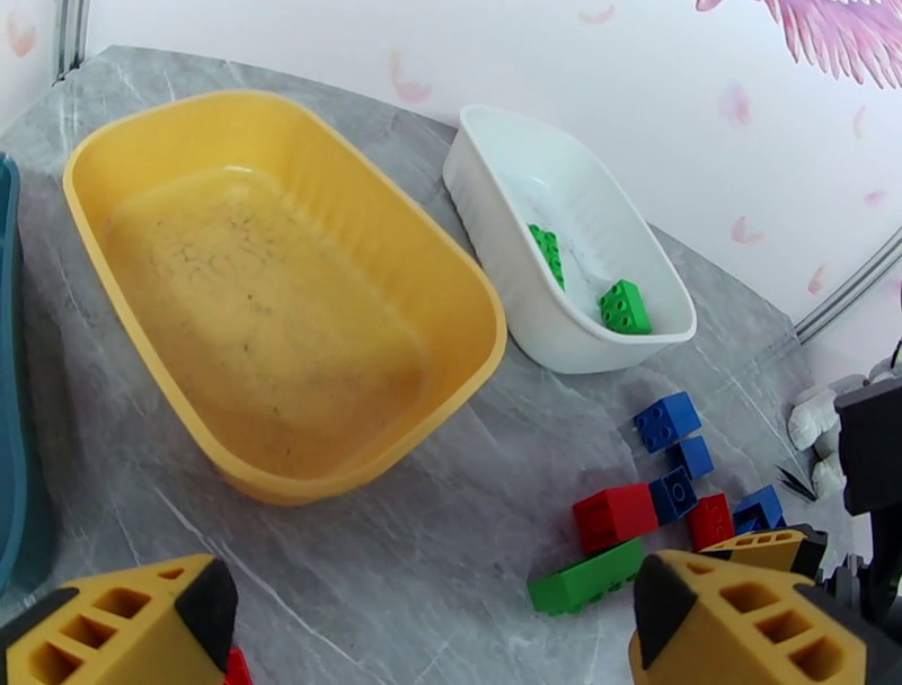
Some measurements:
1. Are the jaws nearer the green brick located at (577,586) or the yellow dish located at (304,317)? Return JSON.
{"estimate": "green brick"}
